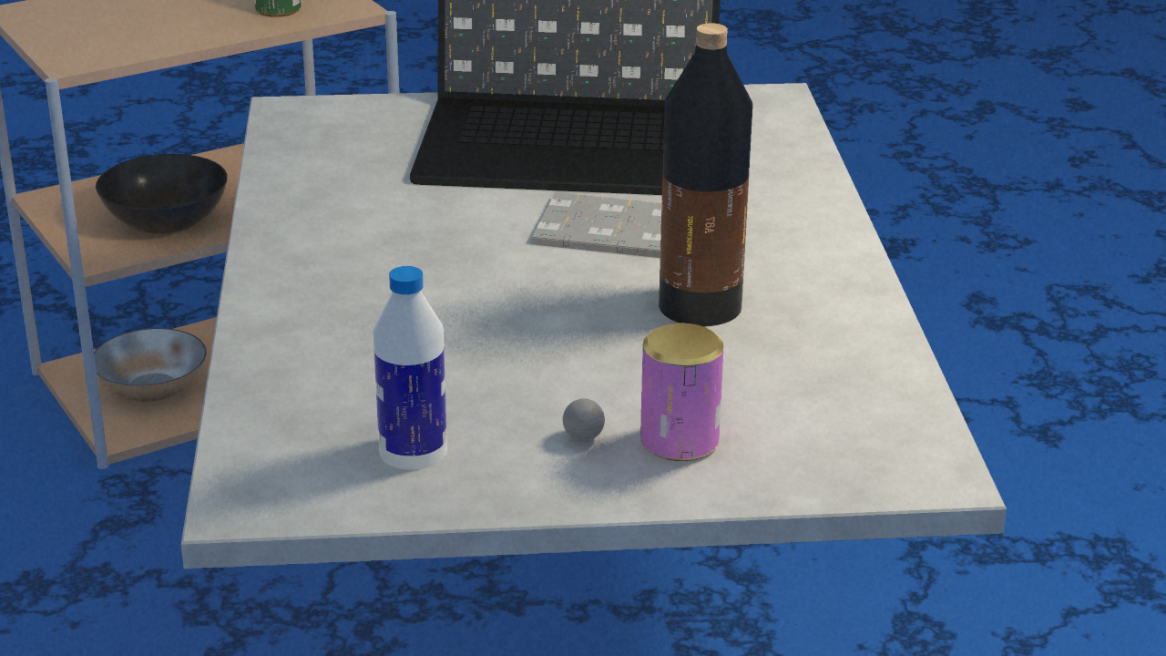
Am I right that the ball located at (583, 419) is closer to the camera than the laptop located at (557, 93), or not? -> yes
How far from the camera would you say the can located at (681, 391) is? -> approx. 1.79 metres
Please compare the spot at (581, 131) and the spot at (631, 340) and say which is nearer to the camera. -> the spot at (631, 340)
I'm wondering how far the laptop located at (557, 93) is from the book located at (601, 225). -> approx. 0.35 metres
